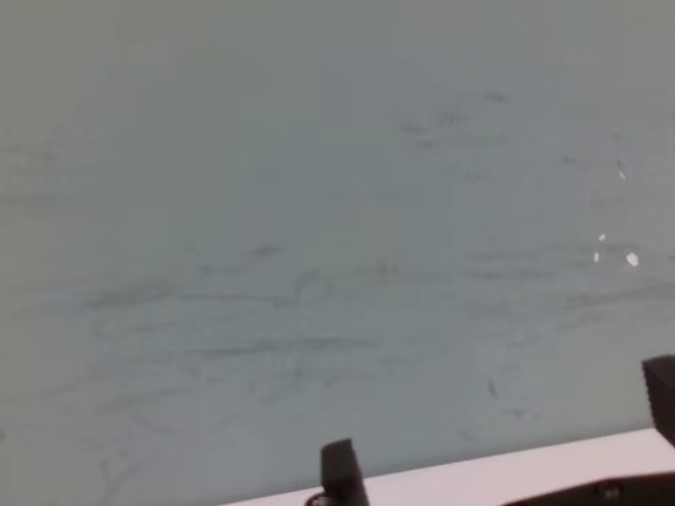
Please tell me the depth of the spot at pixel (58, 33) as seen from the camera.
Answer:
roughly 44.1 centimetres
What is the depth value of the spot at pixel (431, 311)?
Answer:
roughly 51.0 centimetres
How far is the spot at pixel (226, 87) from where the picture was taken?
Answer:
roughly 46.3 centimetres
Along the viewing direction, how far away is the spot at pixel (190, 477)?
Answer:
roughly 49.5 centimetres
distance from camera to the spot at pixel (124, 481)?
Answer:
roughly 48.7 centimetres
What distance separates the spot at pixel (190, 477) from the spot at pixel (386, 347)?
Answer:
roughly 15.3 centimetres
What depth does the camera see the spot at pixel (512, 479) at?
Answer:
roughly 49.4 centimetres
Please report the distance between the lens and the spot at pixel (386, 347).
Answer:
roughly 50.8 centimetres
